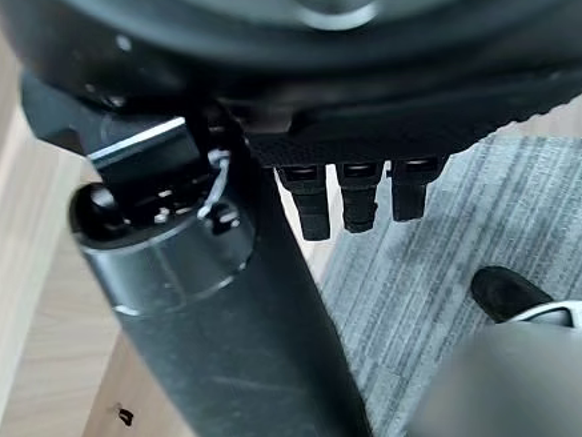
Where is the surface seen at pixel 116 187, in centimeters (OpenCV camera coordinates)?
(-2.6, -0.4, 6.2)

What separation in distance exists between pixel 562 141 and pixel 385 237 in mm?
272

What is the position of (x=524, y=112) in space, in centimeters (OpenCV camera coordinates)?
(3.6, -1.6, 6.4)

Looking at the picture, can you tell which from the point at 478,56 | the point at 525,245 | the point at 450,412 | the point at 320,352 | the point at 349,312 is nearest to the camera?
the point at 478,56

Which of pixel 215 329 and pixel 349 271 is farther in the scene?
pixel 349 271

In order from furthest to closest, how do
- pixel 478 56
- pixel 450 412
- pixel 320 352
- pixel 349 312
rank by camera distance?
pixel 349 312, pixel 450 412, pixel 320 352, pixel 478 56

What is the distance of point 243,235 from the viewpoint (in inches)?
2.42

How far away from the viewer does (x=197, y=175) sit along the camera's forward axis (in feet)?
0.201

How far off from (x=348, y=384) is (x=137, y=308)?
44 millimetres

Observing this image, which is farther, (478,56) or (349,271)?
(349,271)

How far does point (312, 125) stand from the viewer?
0.064 meters

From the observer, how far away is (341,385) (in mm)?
77

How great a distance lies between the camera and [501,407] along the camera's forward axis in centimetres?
10.1

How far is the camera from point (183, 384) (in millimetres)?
66

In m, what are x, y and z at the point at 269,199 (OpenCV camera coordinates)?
(-0.004, -0.003, 0.068)

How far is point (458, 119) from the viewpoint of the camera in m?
0.063

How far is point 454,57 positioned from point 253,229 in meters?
0.035

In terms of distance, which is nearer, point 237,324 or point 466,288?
point 237,324

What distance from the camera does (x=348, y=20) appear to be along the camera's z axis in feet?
0.157

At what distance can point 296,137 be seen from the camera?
67 millimetres

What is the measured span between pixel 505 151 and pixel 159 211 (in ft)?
2.029

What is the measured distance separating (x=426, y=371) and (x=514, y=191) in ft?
0.942
